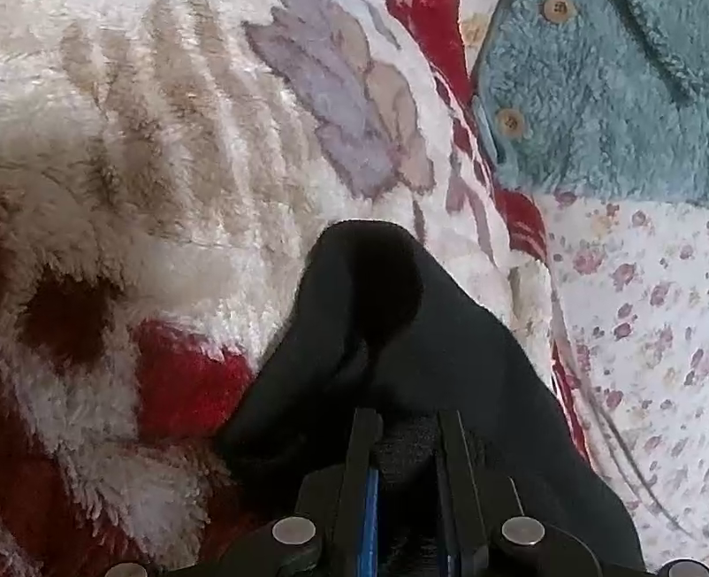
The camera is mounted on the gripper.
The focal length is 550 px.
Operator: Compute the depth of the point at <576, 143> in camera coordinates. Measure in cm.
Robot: Its depth is about 43.1 cm.
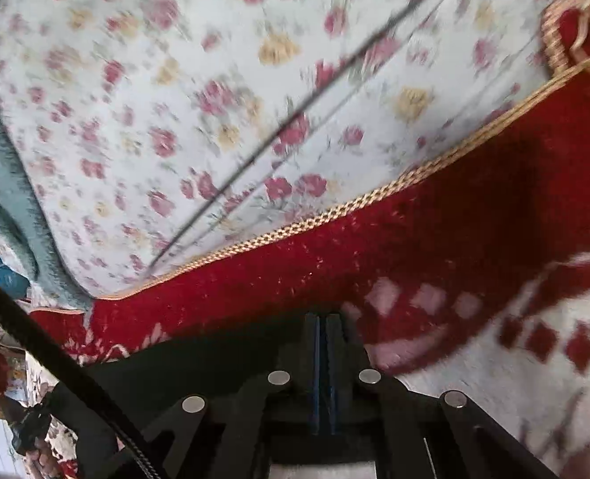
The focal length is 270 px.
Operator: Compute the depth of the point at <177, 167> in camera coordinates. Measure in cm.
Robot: Its depth is about 21.2 cm.
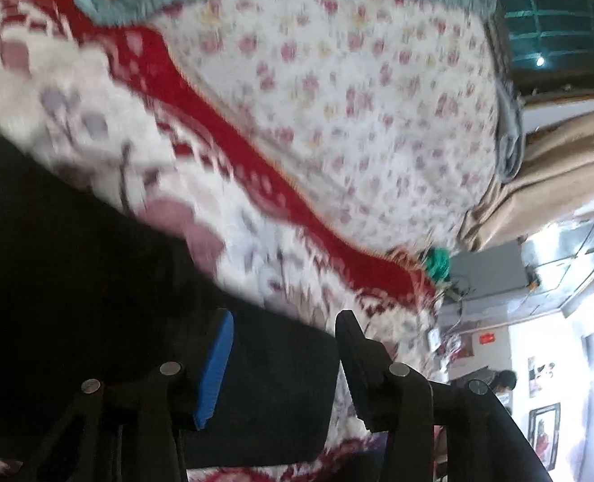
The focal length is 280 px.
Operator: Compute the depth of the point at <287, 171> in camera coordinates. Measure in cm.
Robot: Its depth is about 46.1 cm.
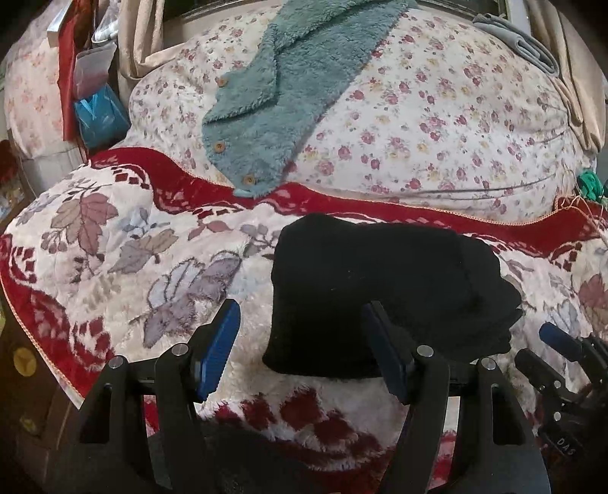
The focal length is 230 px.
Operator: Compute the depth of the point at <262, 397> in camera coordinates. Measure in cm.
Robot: Its depth is about 14.6 cm.
